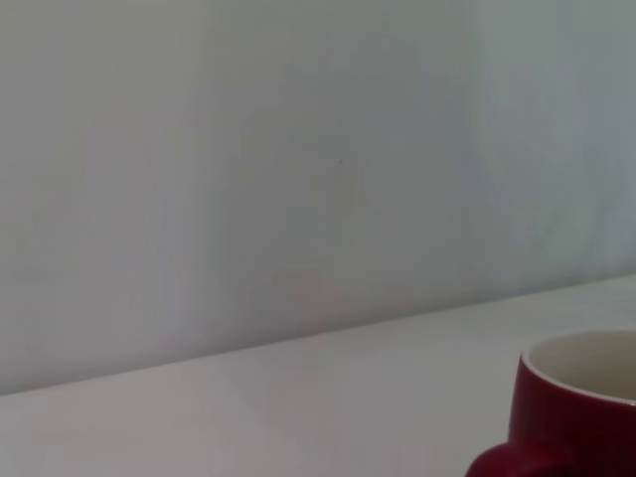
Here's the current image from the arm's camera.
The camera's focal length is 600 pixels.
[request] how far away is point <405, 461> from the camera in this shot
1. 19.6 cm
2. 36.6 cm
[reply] 2
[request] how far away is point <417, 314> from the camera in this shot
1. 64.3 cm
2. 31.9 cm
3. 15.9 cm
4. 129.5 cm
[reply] 1
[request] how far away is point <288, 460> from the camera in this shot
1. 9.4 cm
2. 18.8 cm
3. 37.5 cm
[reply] 3
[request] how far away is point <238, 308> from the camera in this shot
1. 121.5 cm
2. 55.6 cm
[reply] 2
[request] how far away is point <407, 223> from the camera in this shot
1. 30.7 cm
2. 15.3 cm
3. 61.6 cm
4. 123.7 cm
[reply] 3
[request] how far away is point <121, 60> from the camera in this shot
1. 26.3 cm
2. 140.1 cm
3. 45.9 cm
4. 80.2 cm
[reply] 3
